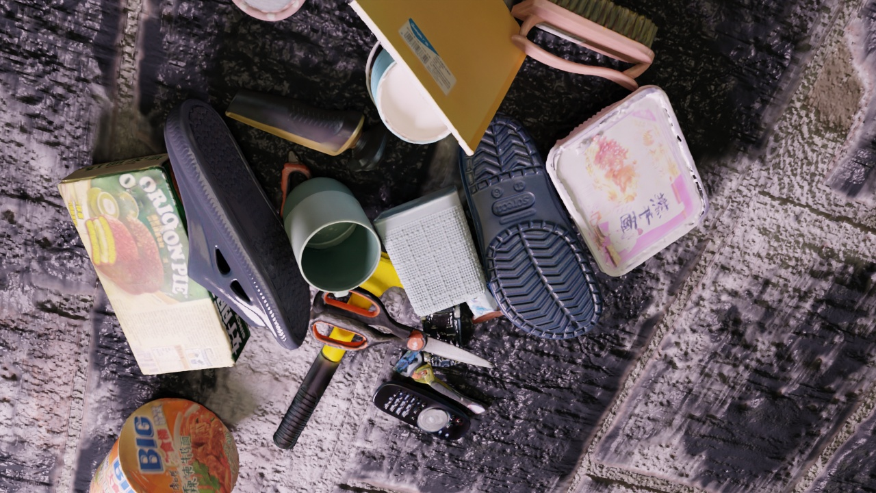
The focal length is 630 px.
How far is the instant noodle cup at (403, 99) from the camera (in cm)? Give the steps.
Edge pixels: (371, 50), (441, 139)
True size parallel to the image plane ≈ 10.7 cm
Size in the image = √((441 − 371)² + (139 − 50)²) = 113 px
Distance from the camera = focal length × true size / size in the image = 630 × 10.7 / 113 = 59.7 cm
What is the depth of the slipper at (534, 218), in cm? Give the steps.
Edge pixels: (492, 119), (587, 332)
True size parallel to the image plane ≈ 25.0 cm
Size in the image = √((587 − 492)² + (332 − 119)²) = 233 px
Distance from the camera = focal length × true size / size in the image = 630 × 25.0 / 233 = 67.6 cm
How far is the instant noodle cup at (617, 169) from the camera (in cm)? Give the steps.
Edge pixels: (594, 115), (669, 245)
True size parallel to the image plane ≈ 15.8 cm
Size in the image = √((669 − 594)² + (245 − 115)²) = 150 px
Distance from the camera = focal length × true size / size in the image = 630 × 15.8 / 150 = 66.4 cm
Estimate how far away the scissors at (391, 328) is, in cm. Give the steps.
Edge pixels: (317, 340), (488, 361)
True size parallel to the image plane ≈ 19.8 cm
Size in the image = √((488 − 317)² + (361 − 340)²) = 172 px
Distance from the camera = focal length × true size / size in the image = 630 × 19.8 / 172 = 72.5 cm
